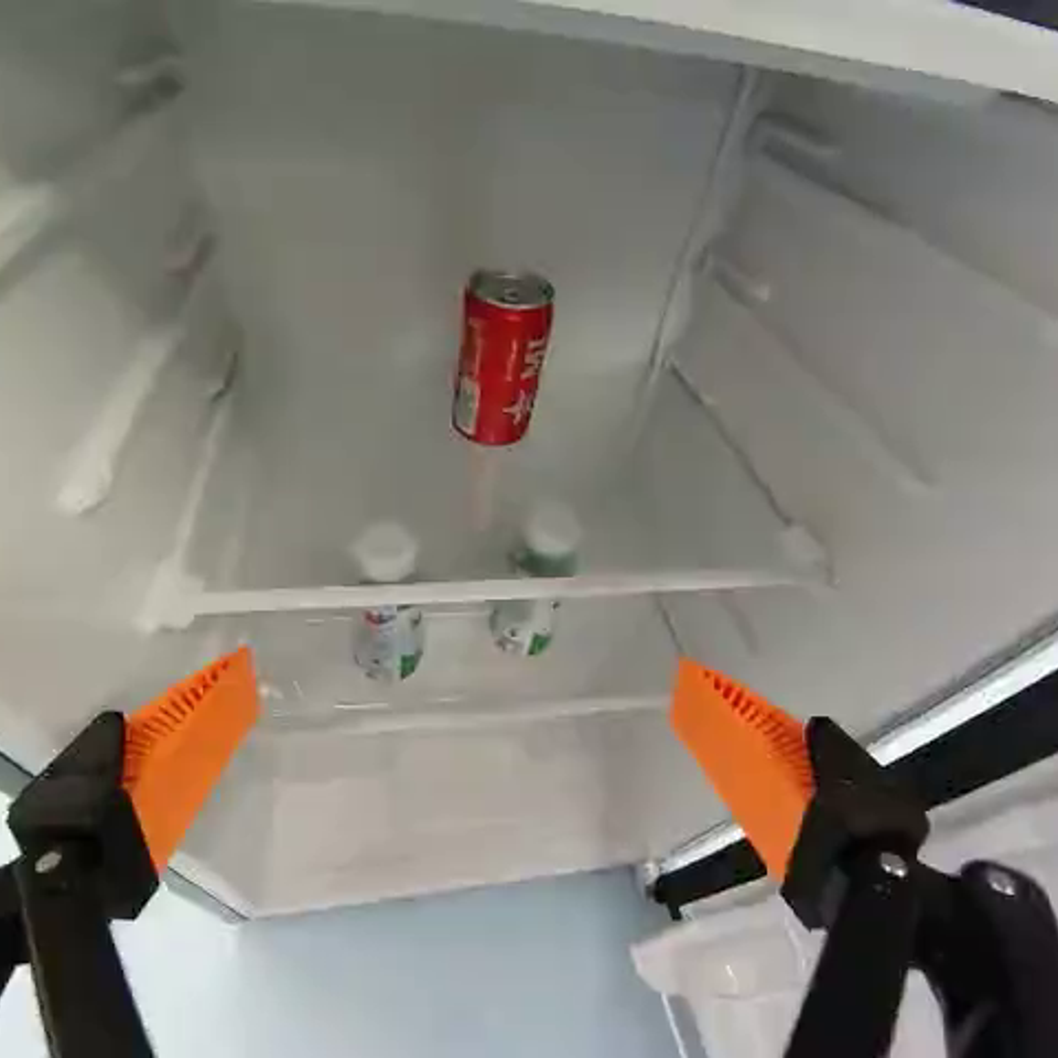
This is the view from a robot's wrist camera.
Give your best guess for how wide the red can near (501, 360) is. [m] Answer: 0.055 meters
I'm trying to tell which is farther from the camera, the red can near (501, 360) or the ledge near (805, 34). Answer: the red can
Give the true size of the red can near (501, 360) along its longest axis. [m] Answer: 0.112 meters
